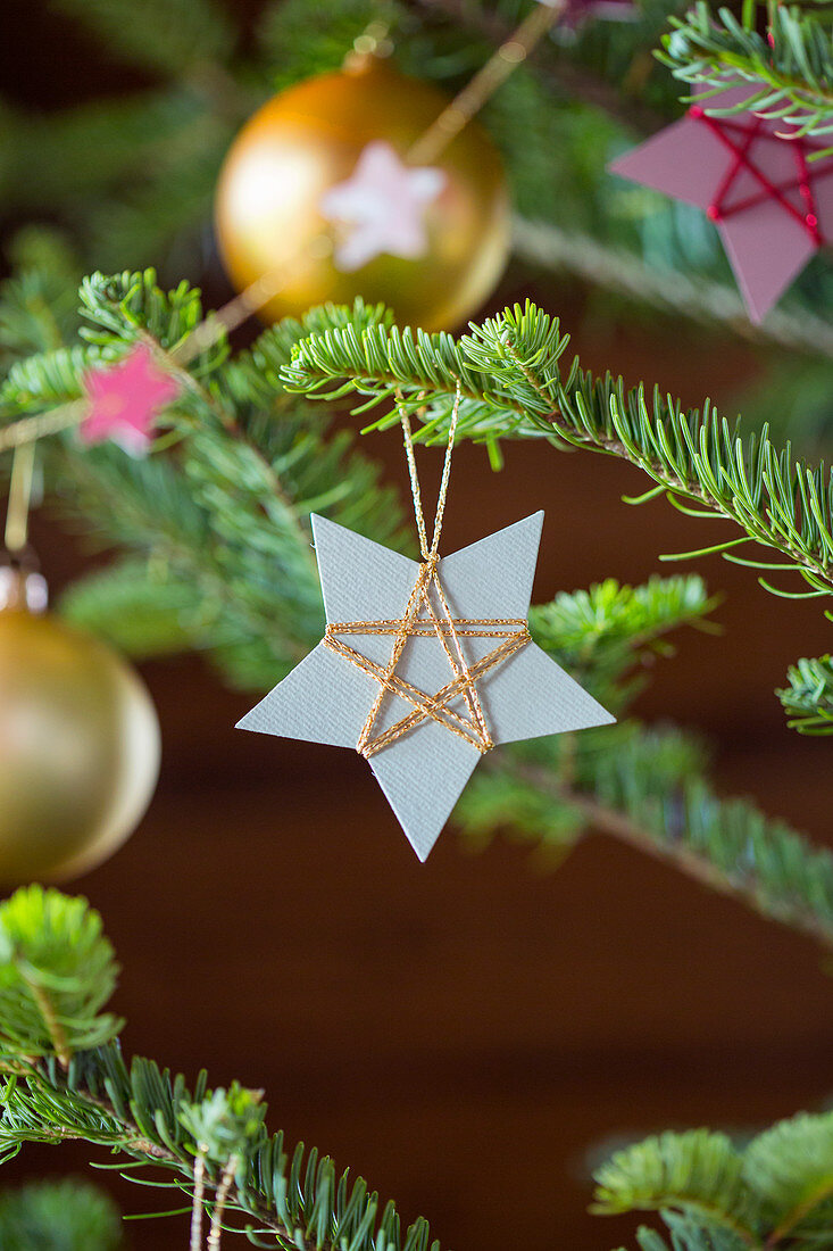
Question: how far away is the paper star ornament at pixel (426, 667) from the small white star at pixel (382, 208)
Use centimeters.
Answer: 13.0 cm

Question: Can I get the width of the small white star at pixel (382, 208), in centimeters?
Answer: 2.7 cm

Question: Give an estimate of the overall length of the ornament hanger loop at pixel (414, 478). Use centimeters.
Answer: 3.2 cm

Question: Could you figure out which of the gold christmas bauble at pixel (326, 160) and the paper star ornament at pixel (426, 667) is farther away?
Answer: the gold christmas bauble

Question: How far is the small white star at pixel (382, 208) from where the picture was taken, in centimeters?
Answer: 39.5 cm

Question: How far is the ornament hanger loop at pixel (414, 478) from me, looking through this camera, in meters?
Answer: 0.310 m

